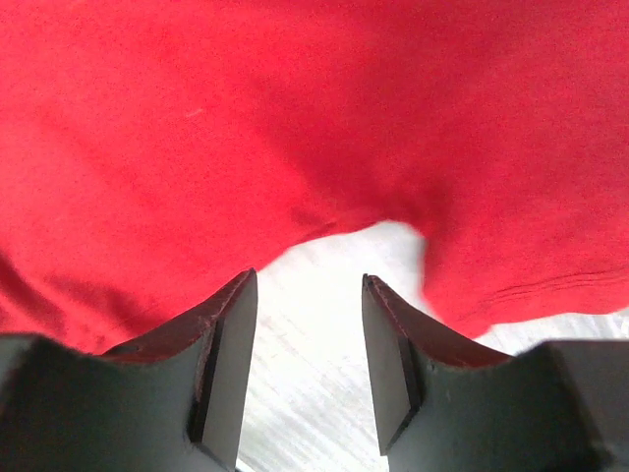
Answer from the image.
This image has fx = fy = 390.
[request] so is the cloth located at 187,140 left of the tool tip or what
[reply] Yes.
